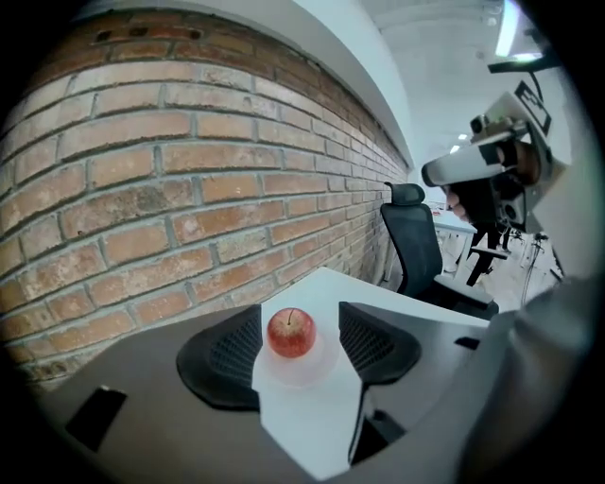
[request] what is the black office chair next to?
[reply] the black office chair is next to the brick wall.
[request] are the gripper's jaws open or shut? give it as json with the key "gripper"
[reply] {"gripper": "open"}
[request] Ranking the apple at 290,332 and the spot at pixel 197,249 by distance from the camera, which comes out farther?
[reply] spot at pixel 197,249
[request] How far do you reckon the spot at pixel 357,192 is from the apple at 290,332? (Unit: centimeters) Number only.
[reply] 61
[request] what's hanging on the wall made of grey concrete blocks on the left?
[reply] nothing, and that wall is reddish brick
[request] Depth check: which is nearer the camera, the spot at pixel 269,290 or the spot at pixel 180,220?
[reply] spot at pixel 180,220
